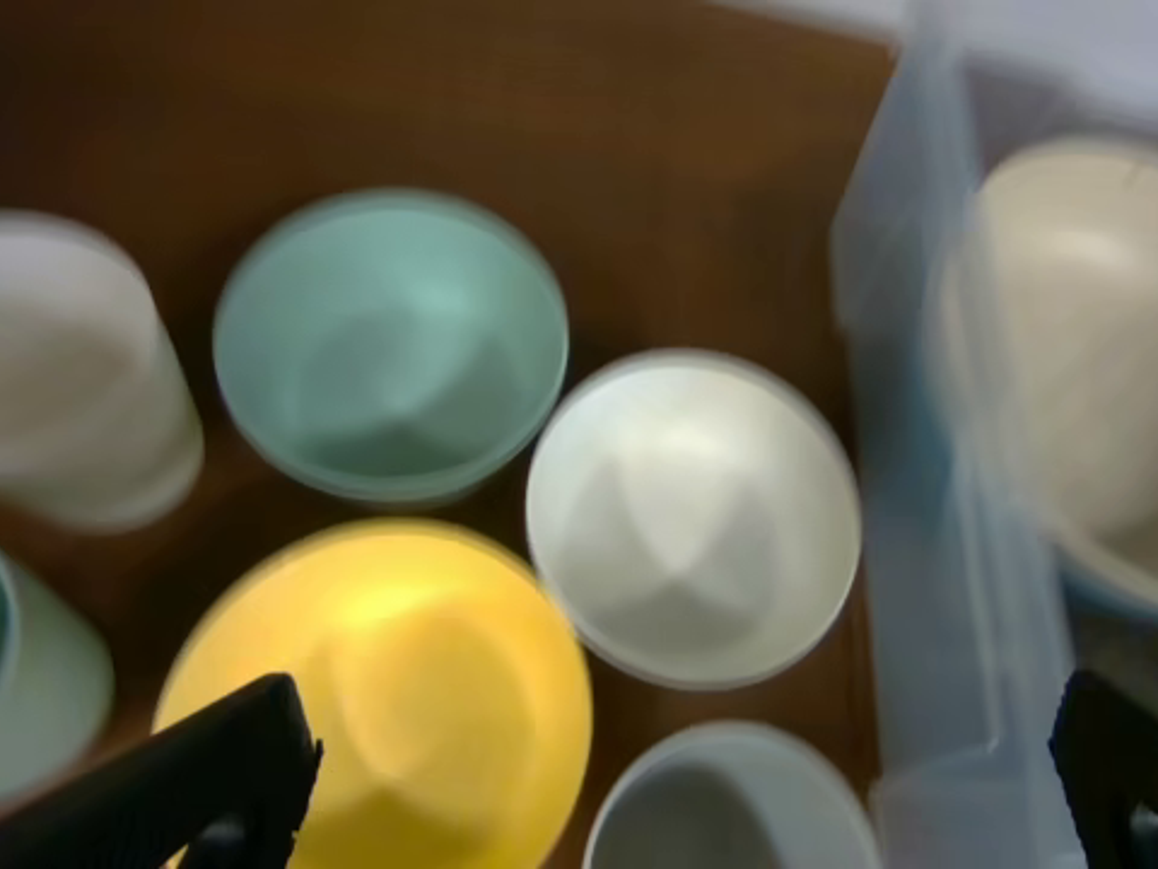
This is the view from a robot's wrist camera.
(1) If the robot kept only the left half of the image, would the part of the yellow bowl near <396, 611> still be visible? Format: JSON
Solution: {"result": "yes"}
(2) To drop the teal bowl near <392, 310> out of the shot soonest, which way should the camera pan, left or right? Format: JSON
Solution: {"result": "right"}
